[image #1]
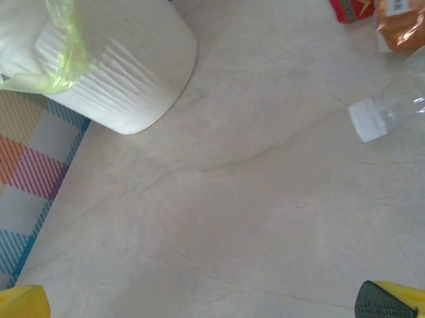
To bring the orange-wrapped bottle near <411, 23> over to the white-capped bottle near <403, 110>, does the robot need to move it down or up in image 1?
down
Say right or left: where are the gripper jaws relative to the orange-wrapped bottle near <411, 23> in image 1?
left
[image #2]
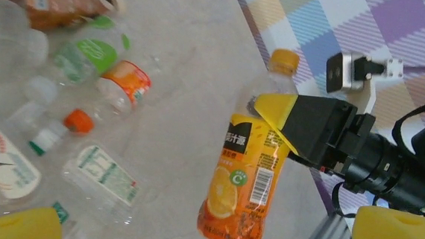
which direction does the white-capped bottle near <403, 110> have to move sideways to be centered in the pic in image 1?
left
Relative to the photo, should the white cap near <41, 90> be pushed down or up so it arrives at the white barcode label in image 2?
down
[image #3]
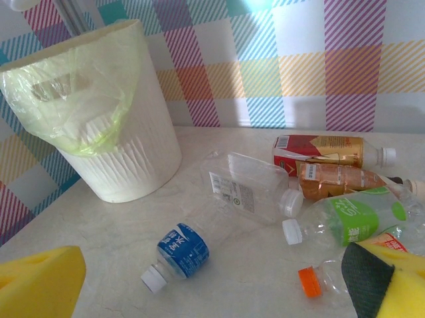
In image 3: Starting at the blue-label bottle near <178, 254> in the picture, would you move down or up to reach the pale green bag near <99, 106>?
up
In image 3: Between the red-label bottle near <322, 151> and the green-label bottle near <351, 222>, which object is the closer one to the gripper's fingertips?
the green-label bottle
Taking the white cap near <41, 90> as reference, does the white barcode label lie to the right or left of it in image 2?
right
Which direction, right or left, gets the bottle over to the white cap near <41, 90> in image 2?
left
